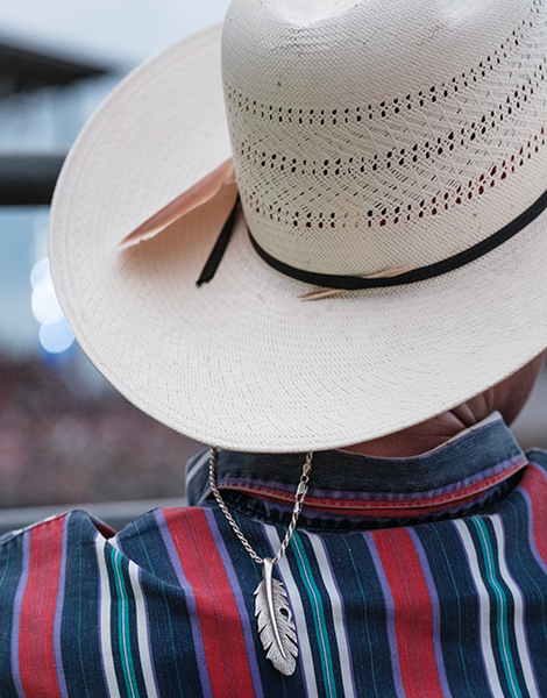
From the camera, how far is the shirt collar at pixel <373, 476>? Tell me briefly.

Looks like 58.5cm.

